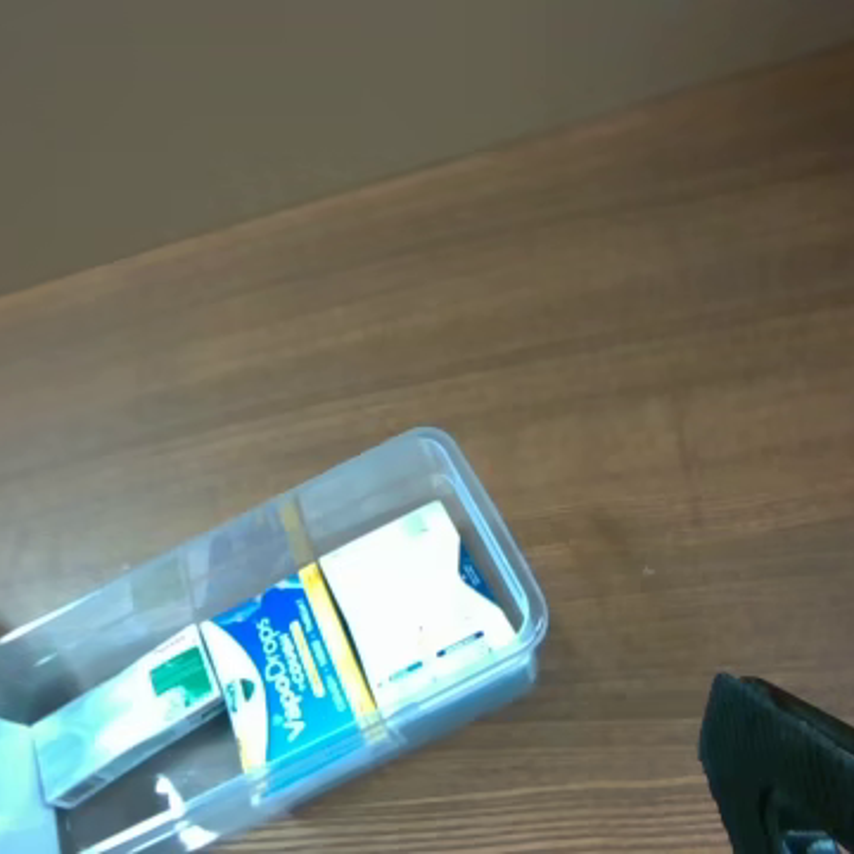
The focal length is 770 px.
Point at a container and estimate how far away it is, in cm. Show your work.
Pixel: (247, 561)
Edges: (164, 555), (290, 808)
Size in the image = √((290 − 164)² + (808 − 555)²) = 283 px
True size ≈ 15.5 cm
Distance = focal length × true size ÷ size in the image = 770 × 15.5 ÷ 283 = 42.2 cm
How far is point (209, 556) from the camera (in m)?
0.448
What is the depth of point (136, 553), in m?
0.551
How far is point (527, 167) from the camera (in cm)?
64.1
